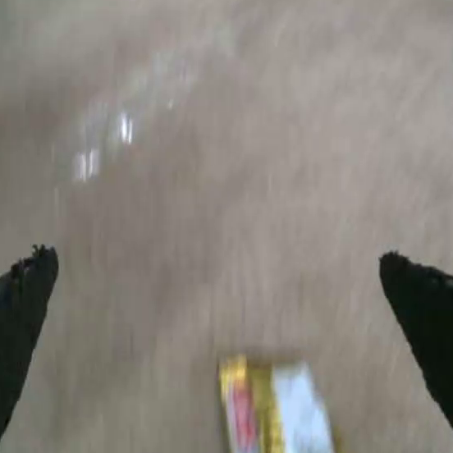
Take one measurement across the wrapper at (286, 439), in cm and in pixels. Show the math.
True span: about 6.1 cm
Edge pixels: (229, 449), (331, 432)
Span in pixels = sqrt((331 - 229)^2 + (449 - 432)^2) = 103 px
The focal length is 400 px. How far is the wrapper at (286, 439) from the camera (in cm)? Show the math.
Distance = focal length * true span / span in pixels = 400 * 6.1 / 103 = 23.7 cm
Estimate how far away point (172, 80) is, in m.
0.41
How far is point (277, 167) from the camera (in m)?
0.36
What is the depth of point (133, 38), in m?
0.44
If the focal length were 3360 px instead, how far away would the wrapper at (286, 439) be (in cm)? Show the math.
Distance = focal length * true span / span in pixels = 3360 * 6.1 / 103 = 199.0 cm
